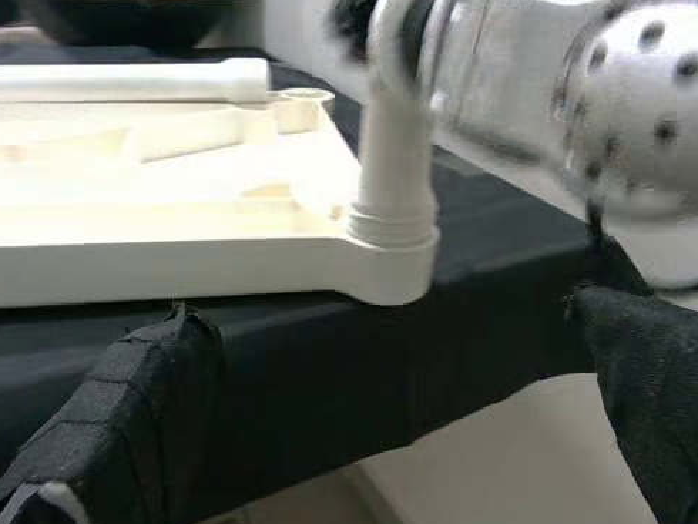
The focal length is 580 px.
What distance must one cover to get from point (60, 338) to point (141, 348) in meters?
0.191

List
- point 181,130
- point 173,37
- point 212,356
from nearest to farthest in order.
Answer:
point 212,356
point 181,130
point 173,37

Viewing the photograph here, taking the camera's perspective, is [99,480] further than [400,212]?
No

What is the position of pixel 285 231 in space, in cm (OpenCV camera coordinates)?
(-3.2, -1.6, 30.2)

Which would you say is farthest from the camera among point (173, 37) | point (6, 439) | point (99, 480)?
point (173, 37)

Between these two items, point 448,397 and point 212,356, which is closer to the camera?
point 212,356

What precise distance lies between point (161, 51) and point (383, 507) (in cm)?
75.9

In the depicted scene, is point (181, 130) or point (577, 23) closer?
point (577, 23)

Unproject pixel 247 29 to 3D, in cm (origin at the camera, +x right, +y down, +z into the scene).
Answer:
(-16.5, -38.0, 94.0)

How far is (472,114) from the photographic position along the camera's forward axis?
18.4cm

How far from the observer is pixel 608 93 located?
13.8 centimetres

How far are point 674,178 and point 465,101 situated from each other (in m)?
0.073

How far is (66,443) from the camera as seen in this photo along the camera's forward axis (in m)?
0.064

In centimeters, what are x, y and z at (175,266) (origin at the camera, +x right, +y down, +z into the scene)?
(-8.2, 0.2, 27.9)

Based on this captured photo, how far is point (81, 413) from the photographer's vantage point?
0.226 ft

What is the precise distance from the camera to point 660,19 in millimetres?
130

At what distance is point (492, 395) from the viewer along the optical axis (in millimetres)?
347

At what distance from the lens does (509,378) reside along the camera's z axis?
0.349 metres

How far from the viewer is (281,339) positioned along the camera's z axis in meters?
0.265

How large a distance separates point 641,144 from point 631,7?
33 mm

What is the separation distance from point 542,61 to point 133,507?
147 mm

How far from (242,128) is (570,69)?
1.201 feet

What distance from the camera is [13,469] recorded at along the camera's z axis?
6.2 centimetres
